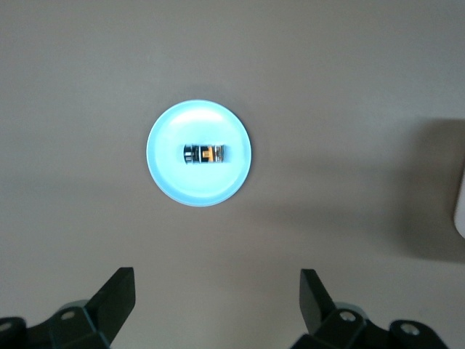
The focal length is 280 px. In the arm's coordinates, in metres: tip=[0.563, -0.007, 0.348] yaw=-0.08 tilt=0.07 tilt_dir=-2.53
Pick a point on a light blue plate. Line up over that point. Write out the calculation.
Light blue plate: pixel (202, 123)
Spot straight below the gripper: (238, 187)
Error right in the image ≈ -0.063 m
Error up in the image ≈ 0.115 m
Image right, in the arm's axes = (cos(yaw), sin(yaw)) = (cos(-0.08), sin(-0.08)) = (0.997, -0.080)
Image up, in the arm's axes = (-sin(yaw), cos(yaw)) = (0.080, 0.997)
Move = error right * image right + error up * image up = -0.063 * (0.997, -0.080) + 0.115 * (0.080, 0.997) = (-0.054, 0.120) m
New position = tip + move = (0.563, -0.007) + (-0.054, 0.120) = (0.509, 0.113) m
Length of the move = sqrt((-0.054)^2 + 0.120^2) = 0.132 m
Lined up before moving (within 0.02 m)? 0.132 >= 0.02, so no
